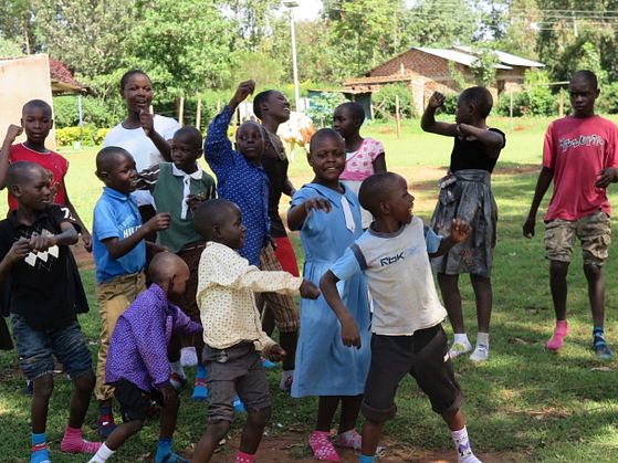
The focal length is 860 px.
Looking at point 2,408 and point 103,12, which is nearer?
point 2,408

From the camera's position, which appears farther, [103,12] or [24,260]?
[103,12]

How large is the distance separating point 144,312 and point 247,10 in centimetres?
7613

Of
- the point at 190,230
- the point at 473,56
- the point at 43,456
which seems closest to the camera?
the point at 43,456

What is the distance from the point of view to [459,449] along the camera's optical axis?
163 inches

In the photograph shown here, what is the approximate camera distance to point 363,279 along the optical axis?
4.48 meters

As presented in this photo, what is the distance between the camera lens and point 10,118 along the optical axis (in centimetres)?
3633

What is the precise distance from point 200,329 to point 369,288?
34.9 inches

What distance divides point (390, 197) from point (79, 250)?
27.9 ft

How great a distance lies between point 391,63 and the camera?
2384 inches

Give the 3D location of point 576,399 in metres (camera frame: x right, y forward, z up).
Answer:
(1.57, 5.09, -0.99)

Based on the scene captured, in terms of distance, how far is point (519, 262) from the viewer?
931 cm

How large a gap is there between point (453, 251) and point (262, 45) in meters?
71.7

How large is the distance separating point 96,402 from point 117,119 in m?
41.4

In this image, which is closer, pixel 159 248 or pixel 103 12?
pixel 159 248

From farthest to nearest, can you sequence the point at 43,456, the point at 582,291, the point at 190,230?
the point at 582,291 > the point at 190,230 > the point at 43,456

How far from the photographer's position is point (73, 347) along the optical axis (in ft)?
14.7

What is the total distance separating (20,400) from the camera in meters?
5.43

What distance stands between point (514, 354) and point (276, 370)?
1.67 metres

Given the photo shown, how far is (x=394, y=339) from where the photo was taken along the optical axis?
13.1 ft

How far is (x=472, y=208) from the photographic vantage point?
19.4 feet

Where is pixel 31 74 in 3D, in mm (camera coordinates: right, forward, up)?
(-12091, 37160, 6841)

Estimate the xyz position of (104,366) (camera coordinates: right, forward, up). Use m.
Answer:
(-1.16, 4.86, -0.77)
